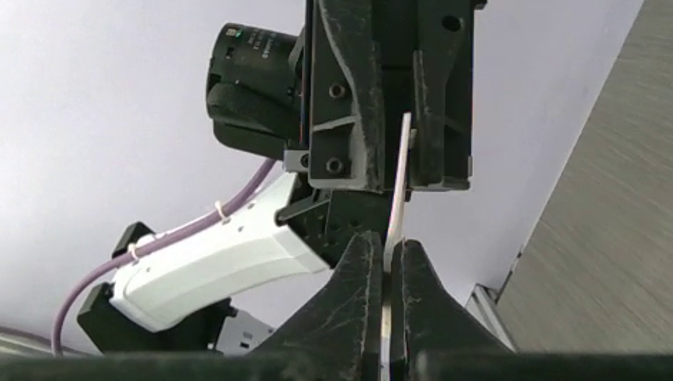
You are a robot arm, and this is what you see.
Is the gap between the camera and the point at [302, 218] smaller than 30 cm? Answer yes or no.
no
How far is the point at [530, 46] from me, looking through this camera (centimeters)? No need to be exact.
80 cm
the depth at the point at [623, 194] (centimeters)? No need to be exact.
62 cm
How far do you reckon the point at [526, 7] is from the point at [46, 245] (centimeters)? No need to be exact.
72 cm
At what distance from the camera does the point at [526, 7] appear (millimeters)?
788 mm
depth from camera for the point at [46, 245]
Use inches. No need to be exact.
35 in
